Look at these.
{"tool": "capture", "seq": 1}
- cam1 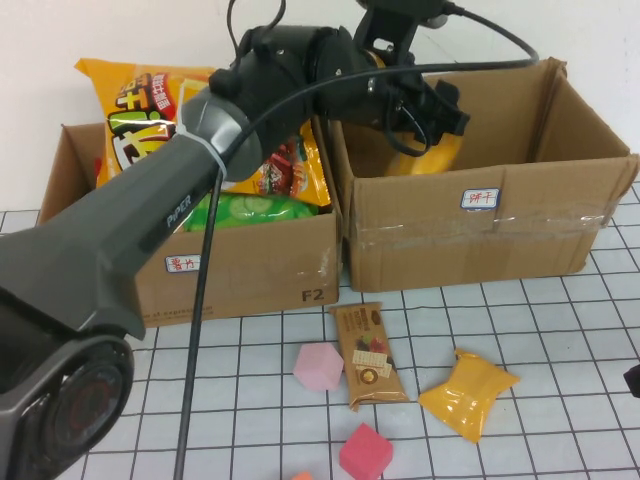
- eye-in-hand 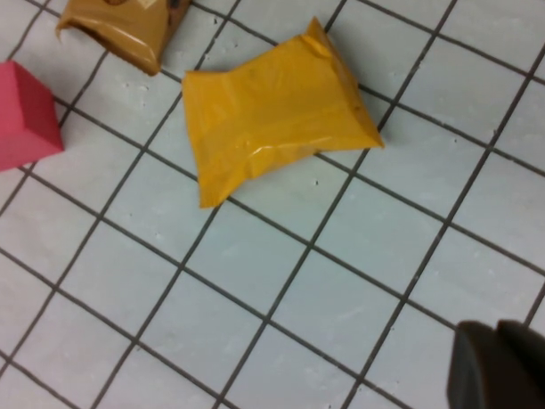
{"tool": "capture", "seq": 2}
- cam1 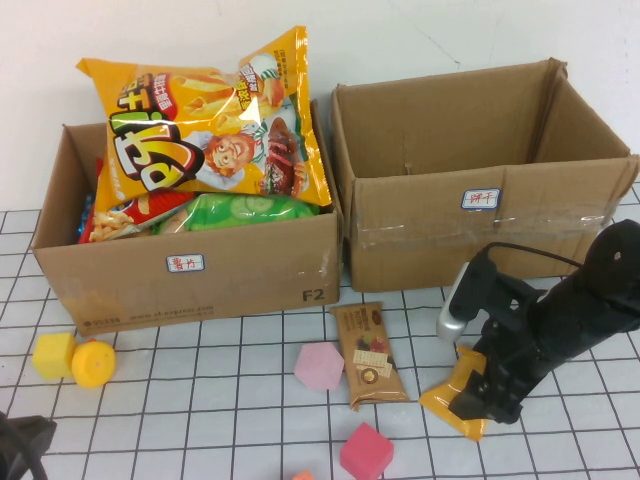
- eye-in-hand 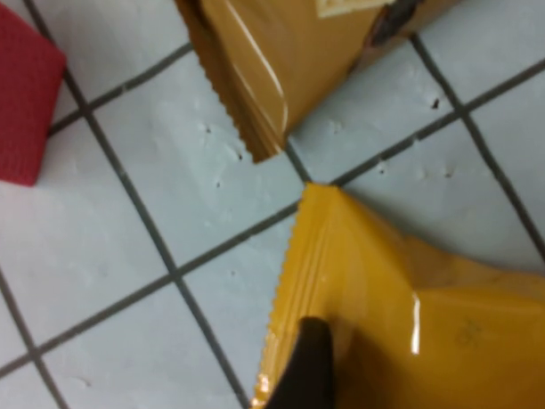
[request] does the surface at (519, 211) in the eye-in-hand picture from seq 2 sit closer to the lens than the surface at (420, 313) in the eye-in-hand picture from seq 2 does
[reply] no
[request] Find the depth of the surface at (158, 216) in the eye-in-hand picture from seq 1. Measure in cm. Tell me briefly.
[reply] The camera is 26.6 cm from the surface at (158, 216) in the eye-in-hand picture from seq 1.
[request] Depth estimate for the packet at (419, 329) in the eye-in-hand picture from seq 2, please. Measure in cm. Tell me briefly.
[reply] 10.3 cm from the camera.
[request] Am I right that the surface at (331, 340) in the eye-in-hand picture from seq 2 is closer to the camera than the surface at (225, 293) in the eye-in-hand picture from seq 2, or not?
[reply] yes
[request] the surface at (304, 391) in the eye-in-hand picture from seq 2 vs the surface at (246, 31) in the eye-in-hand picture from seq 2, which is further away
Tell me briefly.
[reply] The surface at (246, 31) in the eye-in-hand picture from seq 2, by depth.
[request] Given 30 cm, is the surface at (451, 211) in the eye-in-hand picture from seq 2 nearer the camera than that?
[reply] yes
